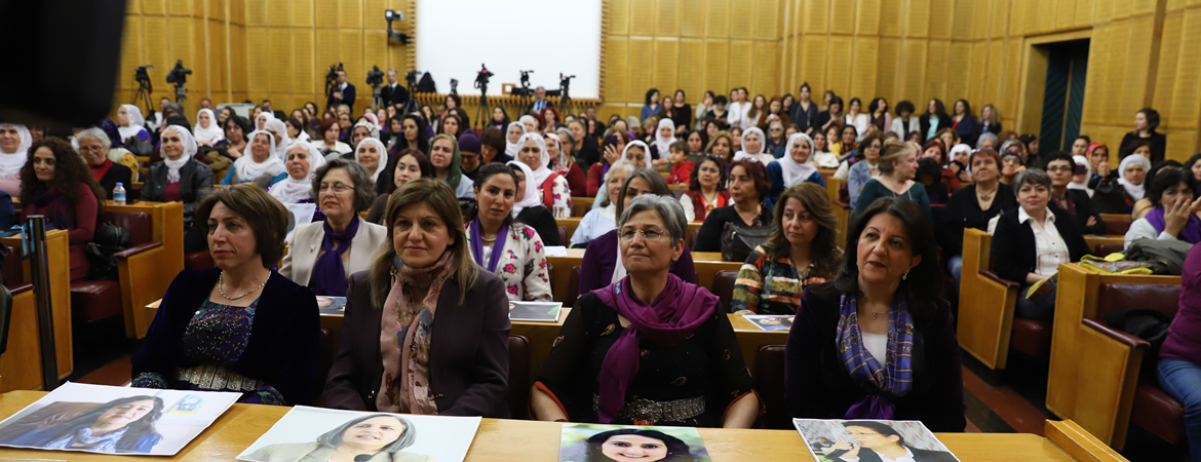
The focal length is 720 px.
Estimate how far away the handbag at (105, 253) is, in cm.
419.1
